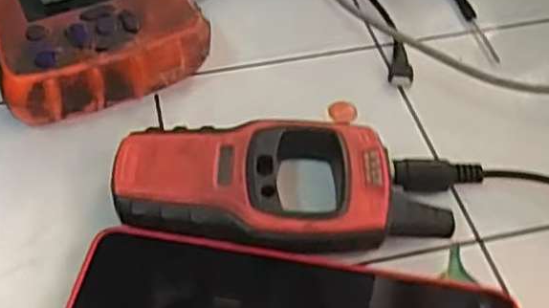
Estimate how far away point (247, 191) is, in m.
0.279
